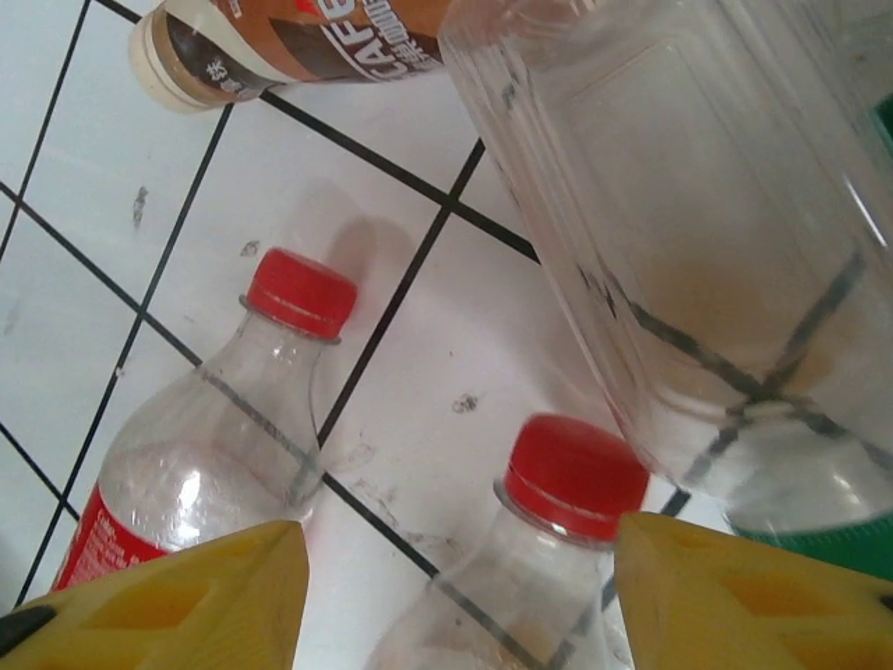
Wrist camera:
**Question:** If the arm slides the red cap seen at [575, 475] to the left in the image, does that move it toward or away from the red-capped bottle seen at [212, 461]?
**Answer:** toward

**Question:** If I tell a helper to swap the red-capped bottle seen at [212, 461] with the red cap seen at [575, 475], in which direction would they carry the red-capped bottle seen at [212, 461] across the image, left or right?
**Answer:** right

**Question:** After turning this image 90 degrees to the right, is the white cap seen at [147, 66] in the bottom or top half?
**Answer:** top

**Question:** Assuming they are the same real size, which would fill less of this camera's frame, the white cap seen at [147, 66] or the red cap seen at [575, 475]?
**Answer:** the white cap

